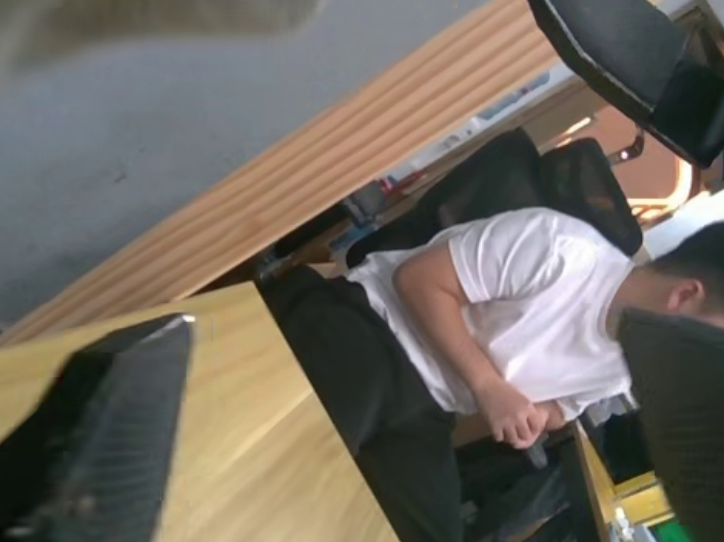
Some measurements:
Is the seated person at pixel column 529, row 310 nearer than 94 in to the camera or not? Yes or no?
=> yes
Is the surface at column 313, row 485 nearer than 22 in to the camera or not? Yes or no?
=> yes
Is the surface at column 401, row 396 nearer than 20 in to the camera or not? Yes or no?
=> no
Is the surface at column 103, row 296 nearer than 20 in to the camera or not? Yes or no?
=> yes
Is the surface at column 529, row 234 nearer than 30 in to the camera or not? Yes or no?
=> no
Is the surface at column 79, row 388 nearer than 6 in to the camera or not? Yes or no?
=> yes
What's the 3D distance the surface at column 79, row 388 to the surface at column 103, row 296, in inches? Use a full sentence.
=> In the real scene, the surface at column 79, row 388 and the surface at column 103, row 296 are separated by 11.8 in, point to point.
